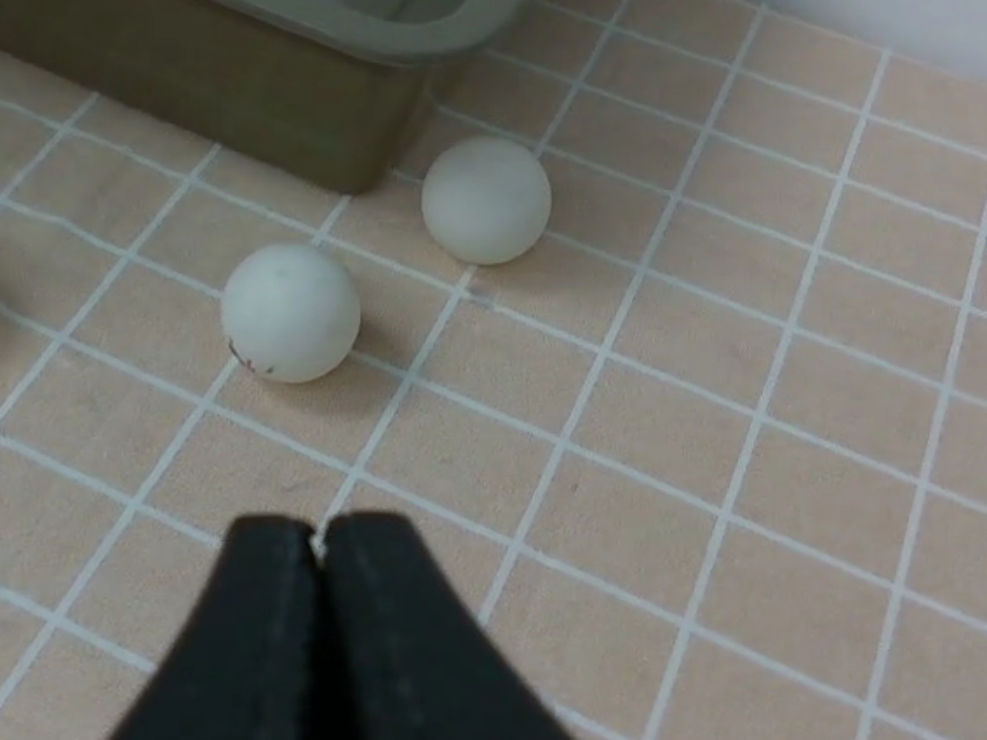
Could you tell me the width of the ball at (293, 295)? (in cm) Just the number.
3.9
